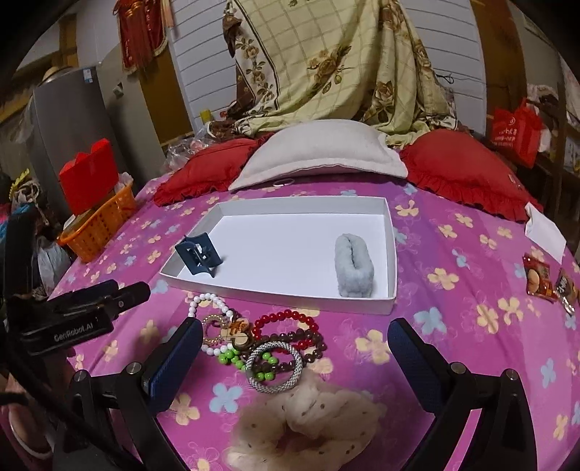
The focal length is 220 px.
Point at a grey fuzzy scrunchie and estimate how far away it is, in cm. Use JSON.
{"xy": [354, 266], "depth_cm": 24.4}
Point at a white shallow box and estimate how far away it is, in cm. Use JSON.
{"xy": [390, 232], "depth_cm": 29.7}
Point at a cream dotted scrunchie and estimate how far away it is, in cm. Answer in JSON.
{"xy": [308, 424], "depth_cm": 14.0}
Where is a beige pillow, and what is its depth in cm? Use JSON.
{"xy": [319, 152], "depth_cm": 46.4}
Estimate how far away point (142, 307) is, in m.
0.311
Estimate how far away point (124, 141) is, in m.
1.280
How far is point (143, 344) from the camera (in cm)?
25.6
